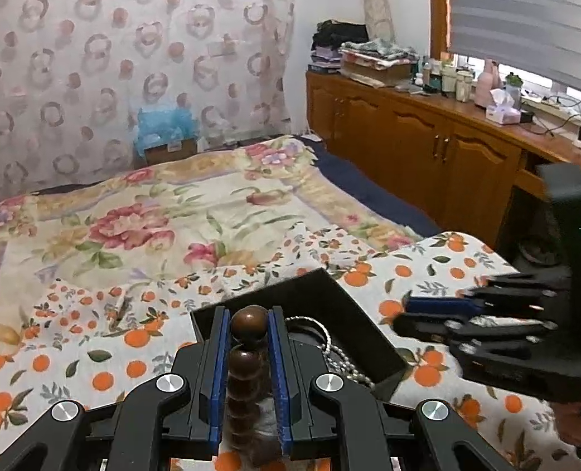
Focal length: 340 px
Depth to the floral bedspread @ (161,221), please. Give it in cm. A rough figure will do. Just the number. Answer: 102
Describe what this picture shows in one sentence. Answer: A robot gripper hovers over an open black box holding beads and other jewelry on a floral-covered bed, with a wooden cabinet in the background and part of another robotic arm at the right.
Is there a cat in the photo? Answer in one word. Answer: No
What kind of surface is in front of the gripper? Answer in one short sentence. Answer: It is a bed covered with floral-patterned fabric.
